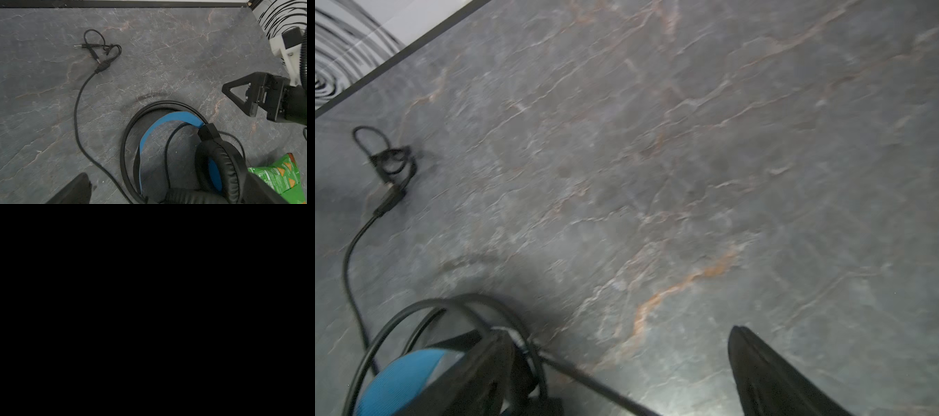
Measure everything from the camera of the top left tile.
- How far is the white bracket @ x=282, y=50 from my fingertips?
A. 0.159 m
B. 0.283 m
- B
